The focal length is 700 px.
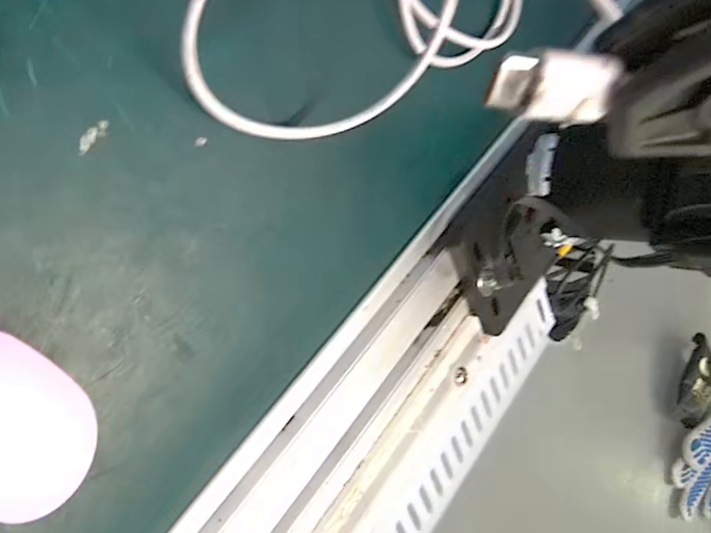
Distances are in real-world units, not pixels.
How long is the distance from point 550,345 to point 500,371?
0.061 meters

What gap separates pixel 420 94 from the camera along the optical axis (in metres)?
0.338

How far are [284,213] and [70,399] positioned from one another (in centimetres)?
11.4

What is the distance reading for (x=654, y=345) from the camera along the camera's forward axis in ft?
1.904

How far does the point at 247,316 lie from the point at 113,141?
0.276ft

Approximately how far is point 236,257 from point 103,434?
0.076 metres

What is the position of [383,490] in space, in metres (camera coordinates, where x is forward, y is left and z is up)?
(0.340, -0.010, -0.098)

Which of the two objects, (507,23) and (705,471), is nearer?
(507,23)

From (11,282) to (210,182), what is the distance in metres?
0.078

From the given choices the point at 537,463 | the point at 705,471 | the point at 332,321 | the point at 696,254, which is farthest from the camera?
the point at 705,471

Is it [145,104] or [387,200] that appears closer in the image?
[145,104]

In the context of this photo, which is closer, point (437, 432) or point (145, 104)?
point (145, 104)

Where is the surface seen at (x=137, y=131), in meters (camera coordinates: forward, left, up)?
(0.227, 0.075, 0.043)

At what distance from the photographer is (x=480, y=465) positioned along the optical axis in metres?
0.404

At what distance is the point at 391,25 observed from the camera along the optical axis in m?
0.317

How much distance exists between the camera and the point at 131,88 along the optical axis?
0.224m

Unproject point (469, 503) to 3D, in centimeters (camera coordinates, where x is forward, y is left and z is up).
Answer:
(39.9, -5.9, -11.9)

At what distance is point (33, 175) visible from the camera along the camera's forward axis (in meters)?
0.202

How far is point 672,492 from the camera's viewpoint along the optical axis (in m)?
0.636

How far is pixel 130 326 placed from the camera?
23.3cm

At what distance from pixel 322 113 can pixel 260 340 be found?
0.300 feet

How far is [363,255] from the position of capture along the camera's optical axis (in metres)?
0.318

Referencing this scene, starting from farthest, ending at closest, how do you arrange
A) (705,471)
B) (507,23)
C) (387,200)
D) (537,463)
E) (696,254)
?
1. (705,471)
2. (537,463)
3. (507,23)
4. (696,254)
5. (387,200)
